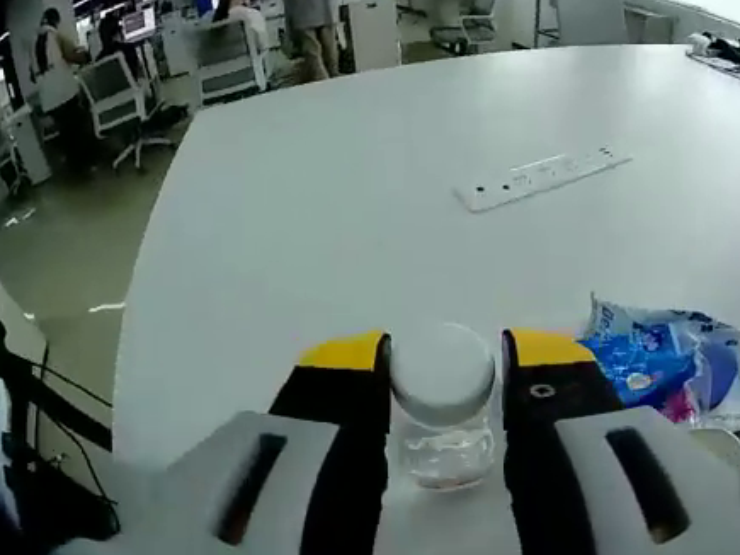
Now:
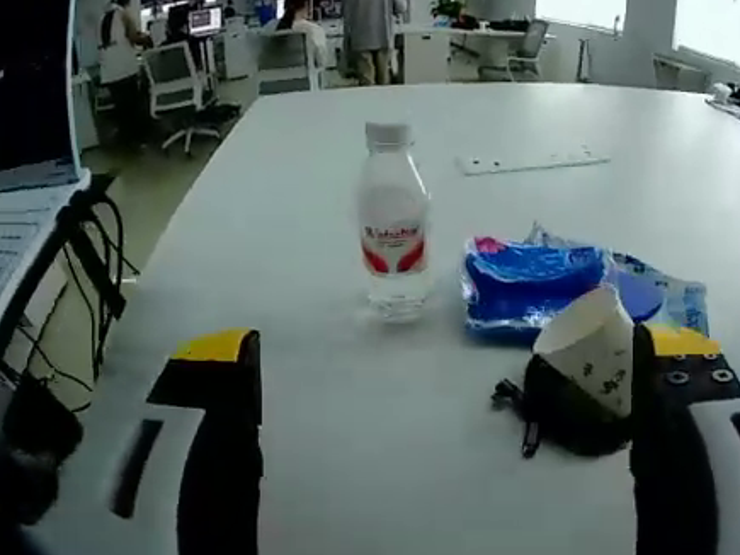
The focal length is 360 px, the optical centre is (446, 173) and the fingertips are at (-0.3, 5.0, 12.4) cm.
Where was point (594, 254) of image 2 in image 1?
[672, 338]
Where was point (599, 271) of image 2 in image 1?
[689, 375]
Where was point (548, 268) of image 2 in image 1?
[625, 376]
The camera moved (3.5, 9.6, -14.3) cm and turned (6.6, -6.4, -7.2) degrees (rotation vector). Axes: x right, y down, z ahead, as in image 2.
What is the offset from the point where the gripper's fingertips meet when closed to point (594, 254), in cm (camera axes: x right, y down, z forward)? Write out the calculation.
In image 1: (672, 338)
Lens distortion: too large to triangulate
Depth by eye ≈ 29.9 cm
Right of the camera ≈ 13.3 cm
Down from the camera ≈ 7.3 cm
Offset = (right, down, depth) − fingertips = (13.3, 7.3, 29.9) − (-0.3, 5.0, 12.4) = (13.6, 2.3, 17.5) cm
If I closed now, would that point be between the fingertips? no
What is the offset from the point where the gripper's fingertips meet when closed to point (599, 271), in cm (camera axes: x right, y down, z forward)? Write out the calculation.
In image 1: (689, 375)
Lens distortion: too large to triangulate
Depth by eye ≈ 28.7 cm
Right of the camera ≈ 13.4 cm
Down from the camera ≈ 8.6 cm
Offset = (right, down, depth) − fingertips = (13.4, 8.6, 28.7) − (-0.3, 5.0, 12.4) = (13.7, 3.6, 16.3) cm
If I closed now, would that point be between the fingertips? no
